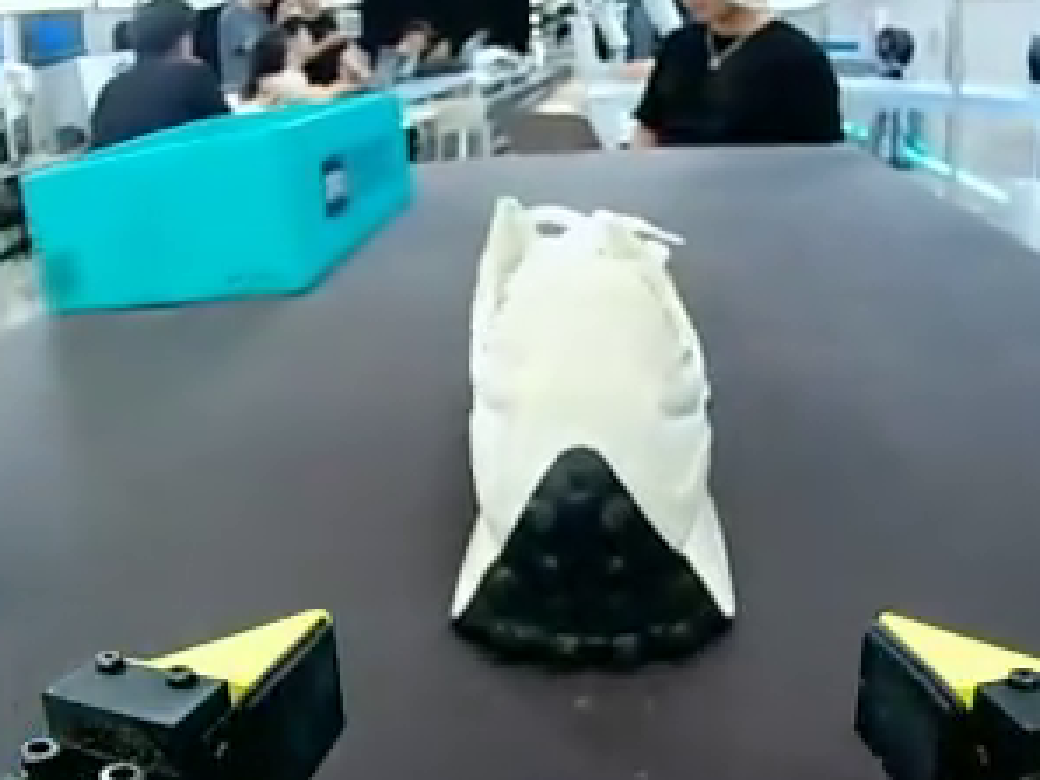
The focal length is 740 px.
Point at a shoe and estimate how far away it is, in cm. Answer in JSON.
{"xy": [593, 557], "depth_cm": 19.4}
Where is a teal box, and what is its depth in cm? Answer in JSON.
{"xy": [218, 208], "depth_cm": 54.1}
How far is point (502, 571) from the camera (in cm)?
21.2
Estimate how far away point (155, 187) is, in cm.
53.1
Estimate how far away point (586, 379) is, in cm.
19.2
